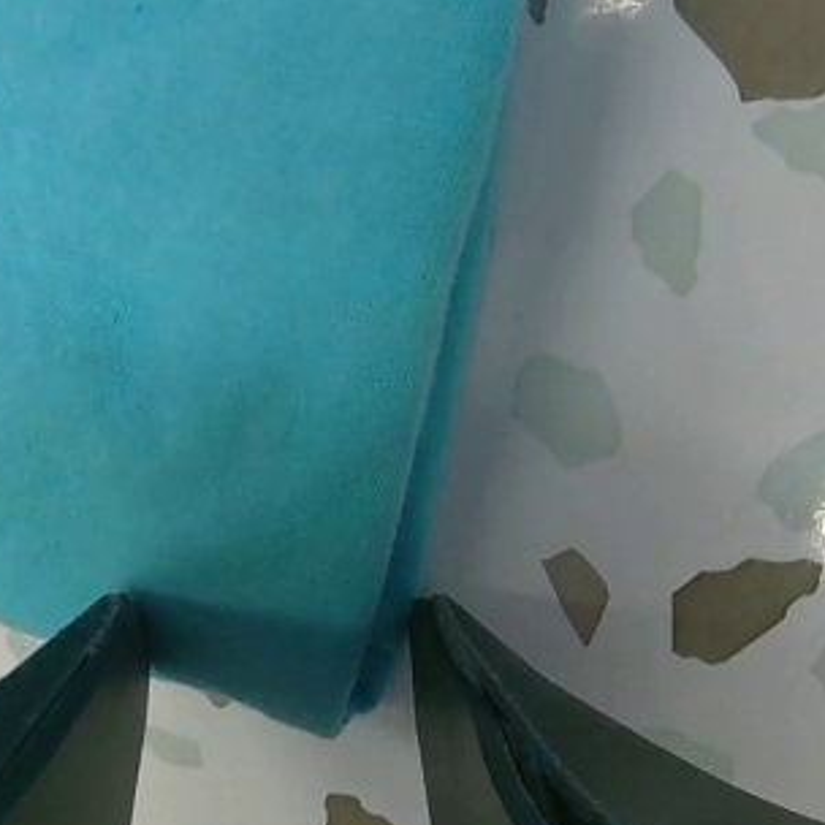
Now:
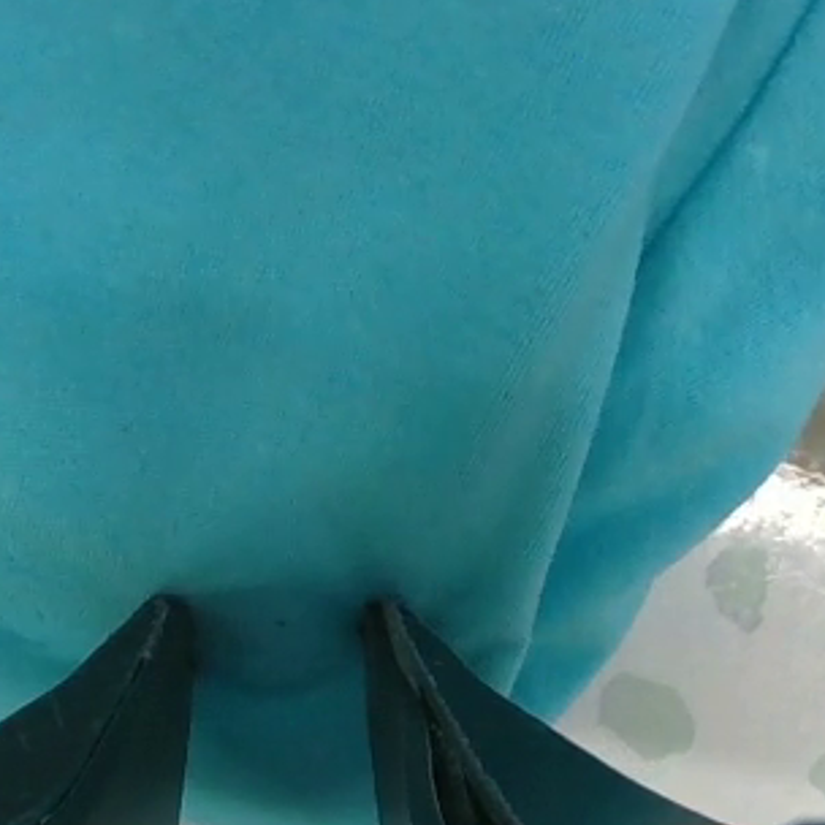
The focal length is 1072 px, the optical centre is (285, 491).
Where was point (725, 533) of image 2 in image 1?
[648, 167]
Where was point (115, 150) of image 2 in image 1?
out of view
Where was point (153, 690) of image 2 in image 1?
on the gripper
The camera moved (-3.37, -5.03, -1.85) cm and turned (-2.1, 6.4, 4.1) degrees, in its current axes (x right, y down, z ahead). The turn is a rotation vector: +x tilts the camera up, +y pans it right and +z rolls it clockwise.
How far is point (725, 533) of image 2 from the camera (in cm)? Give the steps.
Match in image 1: (648, 167)
Lens distortion: small
Without the rotation = (648, 167) rotated by (2.1, -6.4, -4.1) degrees = (498, 113)
Shift in y = 113 − 533 = -420 px
Pixels from centre = 113 − 491 = -378 px
Depth = (focal length × move down − pixels from centre × move ahead) / shift = (1072 × (-5.03) − (-378) × (-1.85)) / (-420) = (-5392.16 − 699.3) / (-420) = -6091.46 / (-420) = 14.5 cm
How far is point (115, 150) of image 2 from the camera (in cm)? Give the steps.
Match in image 1: out of view, so can't triangulate
Estimated depth ≈ 11.9 cm
